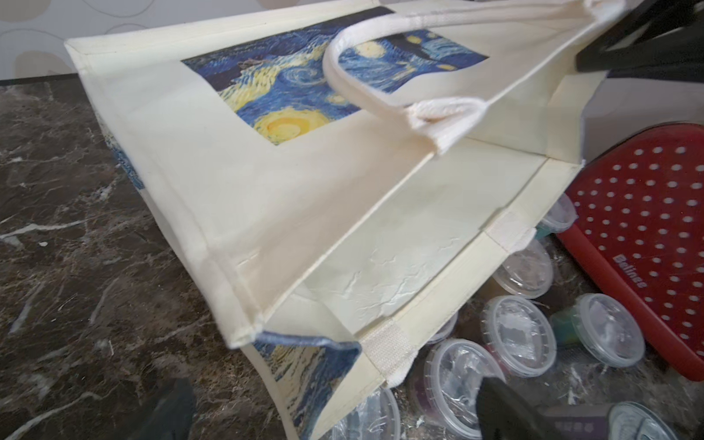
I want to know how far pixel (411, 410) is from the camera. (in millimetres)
Pixel (411, 410) sits about 278 millimetres away.
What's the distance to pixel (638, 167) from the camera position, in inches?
Close to 14.3 inches.
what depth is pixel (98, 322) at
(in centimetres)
About 23.8 centimetres from the camera.
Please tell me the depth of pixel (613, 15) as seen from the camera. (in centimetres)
Roughly 22.2 centimetres.
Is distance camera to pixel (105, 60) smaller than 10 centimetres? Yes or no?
No.
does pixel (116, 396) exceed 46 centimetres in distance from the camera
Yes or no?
No.
